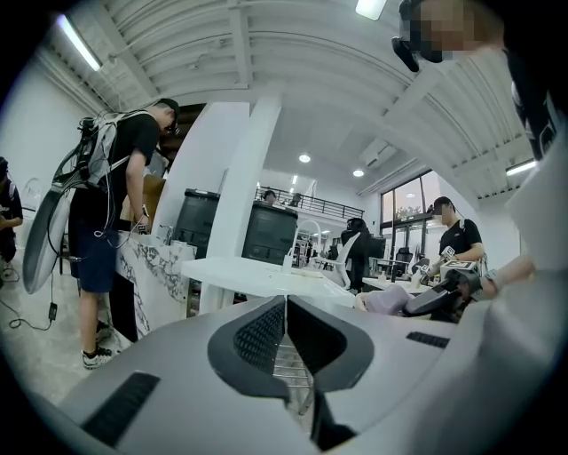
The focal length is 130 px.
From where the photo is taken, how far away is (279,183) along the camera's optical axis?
655.0cm

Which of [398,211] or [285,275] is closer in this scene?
[285,275]

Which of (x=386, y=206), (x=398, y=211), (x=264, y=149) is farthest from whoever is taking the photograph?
(x=386, y=206)

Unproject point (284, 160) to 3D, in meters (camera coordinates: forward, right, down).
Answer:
(5.982, -0.004, -3.282)

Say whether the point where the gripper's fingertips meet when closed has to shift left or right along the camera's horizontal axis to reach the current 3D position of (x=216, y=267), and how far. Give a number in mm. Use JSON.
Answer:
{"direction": "left", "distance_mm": 320}

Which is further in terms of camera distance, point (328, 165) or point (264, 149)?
point (328, 165)

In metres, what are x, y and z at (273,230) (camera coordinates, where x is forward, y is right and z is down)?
(1.322, -0.107, 0.017)

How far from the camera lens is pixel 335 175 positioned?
663.4cm

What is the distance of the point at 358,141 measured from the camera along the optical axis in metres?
4.663

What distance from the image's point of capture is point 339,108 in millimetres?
1307

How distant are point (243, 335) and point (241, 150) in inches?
49.85

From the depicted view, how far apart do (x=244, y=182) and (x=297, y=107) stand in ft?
4.601

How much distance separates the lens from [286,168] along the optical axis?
618.6 cm

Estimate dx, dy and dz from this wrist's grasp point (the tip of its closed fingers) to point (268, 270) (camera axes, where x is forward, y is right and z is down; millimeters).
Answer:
(713, -110, 211)

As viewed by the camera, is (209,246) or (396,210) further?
(396,210)

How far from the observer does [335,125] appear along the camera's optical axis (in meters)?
4.123

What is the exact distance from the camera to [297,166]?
6339 millimetres

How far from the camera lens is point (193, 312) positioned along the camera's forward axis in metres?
0.866

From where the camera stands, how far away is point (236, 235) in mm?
942

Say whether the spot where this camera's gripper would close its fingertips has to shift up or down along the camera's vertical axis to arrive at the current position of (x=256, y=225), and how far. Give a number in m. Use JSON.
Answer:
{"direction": "up", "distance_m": 0.089}

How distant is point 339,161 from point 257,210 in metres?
6.523

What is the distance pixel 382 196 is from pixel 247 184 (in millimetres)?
8357

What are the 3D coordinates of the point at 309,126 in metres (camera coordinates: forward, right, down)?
(4.450, 0.969, -4.010)

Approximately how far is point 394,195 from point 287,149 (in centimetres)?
592.0

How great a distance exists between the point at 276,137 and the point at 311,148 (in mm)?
1688

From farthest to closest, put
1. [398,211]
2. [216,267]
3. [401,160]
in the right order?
[398,211], [401,160], [216,267]

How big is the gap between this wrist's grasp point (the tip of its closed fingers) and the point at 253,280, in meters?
0.447
